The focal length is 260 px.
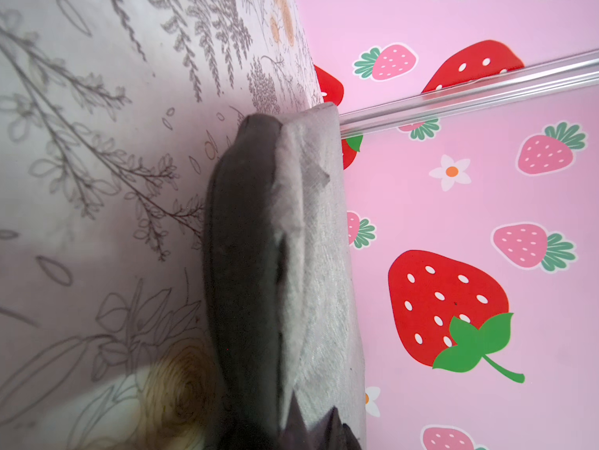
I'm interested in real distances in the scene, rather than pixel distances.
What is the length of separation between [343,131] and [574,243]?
400mm

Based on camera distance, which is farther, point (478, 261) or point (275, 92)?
point (478, 261)

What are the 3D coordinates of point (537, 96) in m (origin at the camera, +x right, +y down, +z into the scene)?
(0.401, -0.203, 0.500)

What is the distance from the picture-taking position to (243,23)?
16.1 cm

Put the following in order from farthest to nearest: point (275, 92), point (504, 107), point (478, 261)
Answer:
point (504, 107)
point (478, 261)
point (275, 92)

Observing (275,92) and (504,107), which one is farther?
(504,107)

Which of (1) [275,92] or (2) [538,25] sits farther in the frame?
(2) [538,25]

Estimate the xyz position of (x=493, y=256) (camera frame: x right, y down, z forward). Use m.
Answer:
(0.309, 0.048, 0.458)

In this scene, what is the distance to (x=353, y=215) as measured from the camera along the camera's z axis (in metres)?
0.538

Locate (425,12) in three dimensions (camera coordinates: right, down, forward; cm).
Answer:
(16.3, -25.9, 37.3)

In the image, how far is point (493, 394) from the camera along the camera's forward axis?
411 mm

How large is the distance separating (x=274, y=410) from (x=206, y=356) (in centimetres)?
5.1

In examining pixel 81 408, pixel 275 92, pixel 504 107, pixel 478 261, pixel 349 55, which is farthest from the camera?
pixel 504 107

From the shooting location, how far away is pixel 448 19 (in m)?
0.386

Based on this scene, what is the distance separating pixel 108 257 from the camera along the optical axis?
65 millimetres

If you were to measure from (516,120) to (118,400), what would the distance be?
64.2 cm

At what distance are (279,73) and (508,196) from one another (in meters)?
0.447

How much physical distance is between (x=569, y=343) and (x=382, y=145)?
402 millimetres

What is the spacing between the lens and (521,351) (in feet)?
1.366

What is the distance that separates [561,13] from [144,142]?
55.1cm

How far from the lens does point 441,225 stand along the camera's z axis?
0.491m

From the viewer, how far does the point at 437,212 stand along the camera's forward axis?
49.8 centimetres

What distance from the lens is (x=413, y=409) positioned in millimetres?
432
